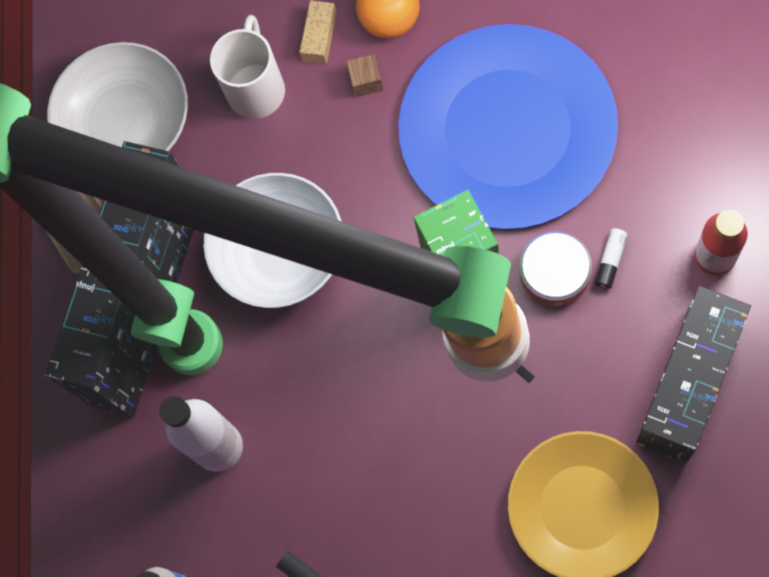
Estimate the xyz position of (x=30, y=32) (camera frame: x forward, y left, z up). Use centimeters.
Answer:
(291.2, 70.7, 51.1)

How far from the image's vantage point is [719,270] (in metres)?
1.713

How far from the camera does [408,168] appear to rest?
5.931 ft

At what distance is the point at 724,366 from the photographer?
1613mm

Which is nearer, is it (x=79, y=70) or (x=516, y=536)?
(x=516, y=536)

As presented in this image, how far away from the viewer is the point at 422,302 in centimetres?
119.8

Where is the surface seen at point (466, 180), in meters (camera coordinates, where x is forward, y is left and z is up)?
(1.790, -0.101, 0.132)

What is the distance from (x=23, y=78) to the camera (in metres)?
2.886

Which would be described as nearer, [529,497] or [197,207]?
[197,207]

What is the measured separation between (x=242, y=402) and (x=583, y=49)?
2.006 feet

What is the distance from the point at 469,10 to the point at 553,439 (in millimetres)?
564

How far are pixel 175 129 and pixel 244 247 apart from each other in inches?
7.00

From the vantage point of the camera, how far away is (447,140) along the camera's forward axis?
1.809m

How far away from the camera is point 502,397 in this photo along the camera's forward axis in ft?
5.644

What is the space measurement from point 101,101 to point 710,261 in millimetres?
788

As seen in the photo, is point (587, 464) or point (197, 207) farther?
point (587, 464)

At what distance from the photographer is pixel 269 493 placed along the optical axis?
171.5cm
